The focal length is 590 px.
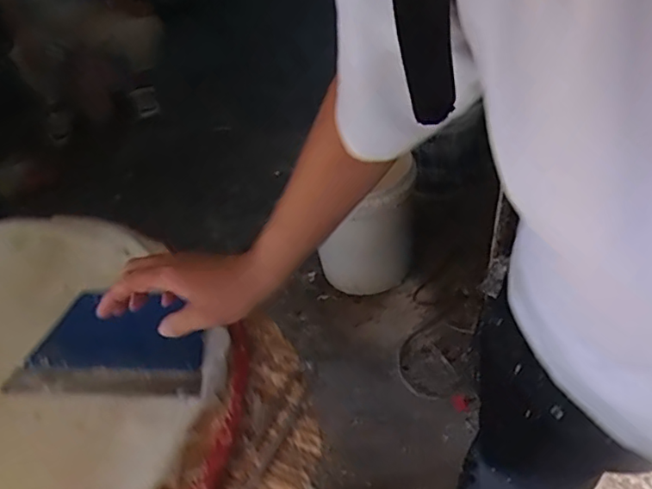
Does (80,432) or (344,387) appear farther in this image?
(344,387)

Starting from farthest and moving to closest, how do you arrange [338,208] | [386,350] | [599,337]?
[386,350] > [338,208] > [599,337]

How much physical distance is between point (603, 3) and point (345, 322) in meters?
1.367

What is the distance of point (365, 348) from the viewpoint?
57.19 inches

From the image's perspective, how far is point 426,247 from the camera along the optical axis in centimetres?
160.7

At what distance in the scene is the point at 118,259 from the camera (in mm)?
716

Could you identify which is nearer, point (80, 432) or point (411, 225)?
point (80, 432)

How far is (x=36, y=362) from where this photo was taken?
0.597 meters

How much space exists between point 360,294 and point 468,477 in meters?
0.823

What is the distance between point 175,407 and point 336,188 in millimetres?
250

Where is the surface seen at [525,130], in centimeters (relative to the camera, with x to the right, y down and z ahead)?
(8.6, -4.9, 24.8)

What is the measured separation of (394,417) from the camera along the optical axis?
128.8cm

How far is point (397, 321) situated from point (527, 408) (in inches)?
37.41

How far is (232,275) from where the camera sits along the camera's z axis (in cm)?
47.0

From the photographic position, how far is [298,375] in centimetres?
58.9

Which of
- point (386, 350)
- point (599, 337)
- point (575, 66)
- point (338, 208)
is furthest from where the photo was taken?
point (386, 350)

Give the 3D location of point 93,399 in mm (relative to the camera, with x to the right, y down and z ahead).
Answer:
(-214, 143, 558)

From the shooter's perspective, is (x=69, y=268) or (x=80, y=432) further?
(x=69, y=268)

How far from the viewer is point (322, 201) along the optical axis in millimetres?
467

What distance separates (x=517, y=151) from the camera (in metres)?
0.263

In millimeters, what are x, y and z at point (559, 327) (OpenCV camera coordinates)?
(170, 61, 417)

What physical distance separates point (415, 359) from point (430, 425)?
0.186 meters

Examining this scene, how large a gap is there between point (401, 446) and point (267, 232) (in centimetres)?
91.0
